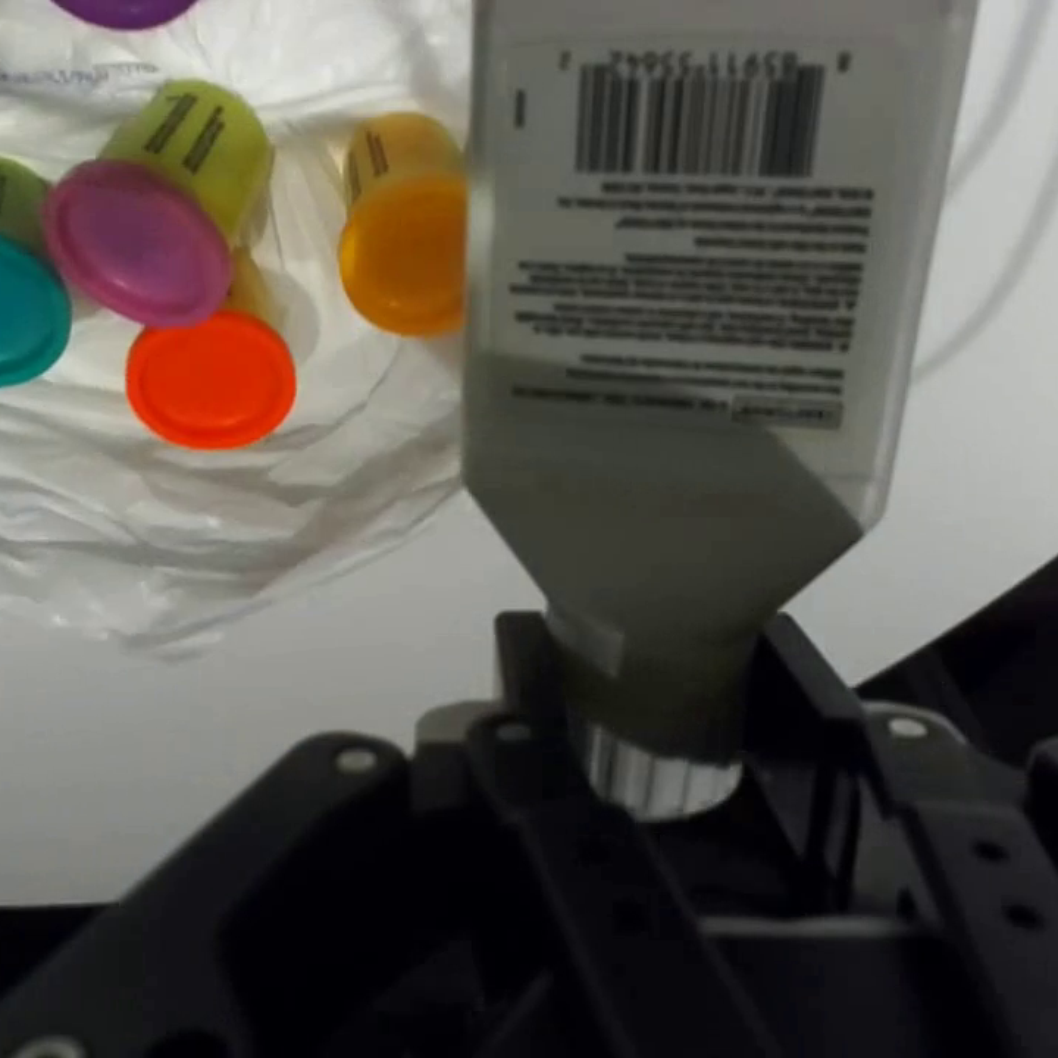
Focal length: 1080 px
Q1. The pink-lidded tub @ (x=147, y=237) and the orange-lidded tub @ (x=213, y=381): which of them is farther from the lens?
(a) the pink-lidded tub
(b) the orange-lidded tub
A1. b

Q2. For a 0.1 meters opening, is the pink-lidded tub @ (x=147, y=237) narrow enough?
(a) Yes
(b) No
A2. a

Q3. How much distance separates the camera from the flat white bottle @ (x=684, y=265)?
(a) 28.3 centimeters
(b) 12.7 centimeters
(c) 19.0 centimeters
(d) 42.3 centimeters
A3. b

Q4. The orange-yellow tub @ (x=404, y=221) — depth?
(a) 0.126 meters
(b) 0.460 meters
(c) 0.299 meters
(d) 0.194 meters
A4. c

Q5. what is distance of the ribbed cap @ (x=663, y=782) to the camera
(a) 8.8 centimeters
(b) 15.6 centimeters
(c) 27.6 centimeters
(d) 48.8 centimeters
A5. b

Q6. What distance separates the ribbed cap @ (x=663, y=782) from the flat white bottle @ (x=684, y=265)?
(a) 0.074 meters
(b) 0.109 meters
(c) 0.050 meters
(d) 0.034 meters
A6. a

